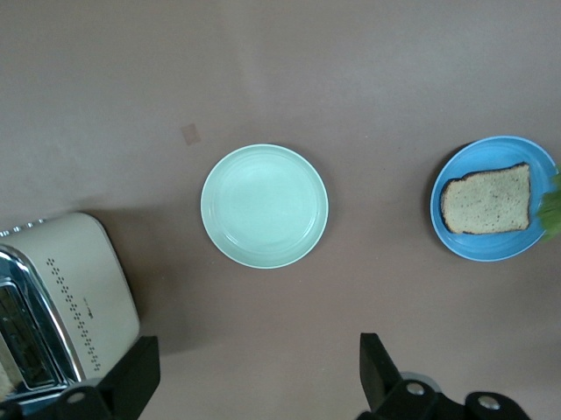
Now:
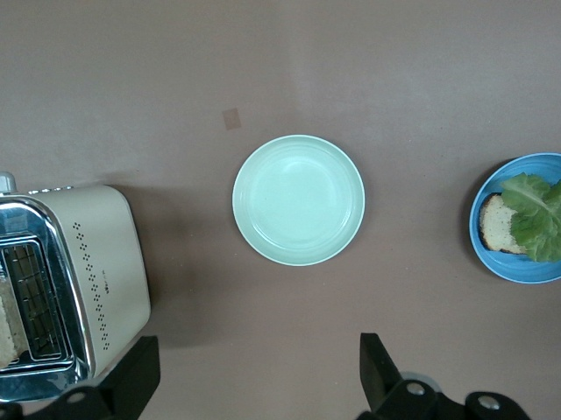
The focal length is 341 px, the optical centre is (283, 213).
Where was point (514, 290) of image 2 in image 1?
[481, 268]
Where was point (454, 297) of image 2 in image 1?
[424, 280]
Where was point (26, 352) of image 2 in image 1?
[21, 383]
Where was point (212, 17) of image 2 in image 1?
[157, 35]
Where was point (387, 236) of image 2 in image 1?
[354, 230]
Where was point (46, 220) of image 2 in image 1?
[18, 262]
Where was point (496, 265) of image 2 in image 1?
[460, 247]
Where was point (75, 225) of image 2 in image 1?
[49, 261]
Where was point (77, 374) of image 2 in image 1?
hidden
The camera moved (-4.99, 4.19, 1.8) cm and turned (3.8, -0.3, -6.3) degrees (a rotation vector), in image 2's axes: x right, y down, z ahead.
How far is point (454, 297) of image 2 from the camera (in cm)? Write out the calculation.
Same point in image 1: (424, 280)
Lens distortion: small
With the camera's turn undone = (424, 280) rotated by (-3.8, 0.3, 6.3) degrees = (419, 320)
Shift in x = 419 − 454 = -35 px
Pixels from centre = 419 − 283 = 136 px
Depth = (focal length × move right − pixels from centre × move ahead) / shift = (341 × (-4.99) − 136 × 1.8) / (-35) = (-1701.59 − 244.8) / (-35) = -1946.39 / (-35) = 55.6 cm
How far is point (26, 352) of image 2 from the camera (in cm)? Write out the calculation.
Same point in image 1: (21, 383)
Lens distortion: small
With the camera's turn undone = (21, 383) rotated by (-3.8, 0.3, 6.3) degrees = (-4, 380)
Shift in x = -4 − 26 = -30 px
Pixels from centre = -4 − 283 = -287 px
Depth = (focal length × move right − pixels from centre × move ahead) / shift = (341 × (-4.99) − (-287) × 1.8) / (-30) = (-1701.59 − (-516.6)) / (-30) = -1184.99 / (-30) = 39.5 cm
